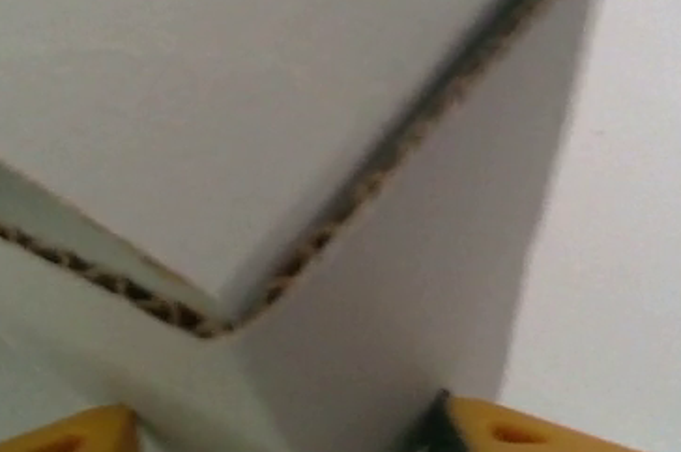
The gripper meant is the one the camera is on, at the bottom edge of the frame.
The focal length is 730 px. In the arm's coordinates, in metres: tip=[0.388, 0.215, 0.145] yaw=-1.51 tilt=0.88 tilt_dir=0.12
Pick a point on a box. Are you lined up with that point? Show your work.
Box: pixel (262, 167)
Going straight down, the gripper lands at: (297, 442)
Offset right in the picture ≈ 0.002 m
Offset up in the picture ≈ 0.016 m
Picture right, in the arm's axes = (cos(yaw), sin(yaw)) = (cos(-1.51), sin(-1.51)) = (0.061, -0.998)
Picture up, in the arm's axes = (-sin(yaw), cos(yaw)) = (0.998, 0.061)
Move = offset right · picture right + offset up · picture up = 0.002 · (0.061, -0.998) + 0.016 · (0.998, 0.061) = (0.016, -0.001) m
Target = tip + move = (0.388, 0.215) + (0.016, -0.001) = (0.404, 0.214) m
Distance to move = √(0.016² + (-0.001)²) = 0.016 m
Lined up (within 0.02 m)? 0.016 < 0.02, so yes
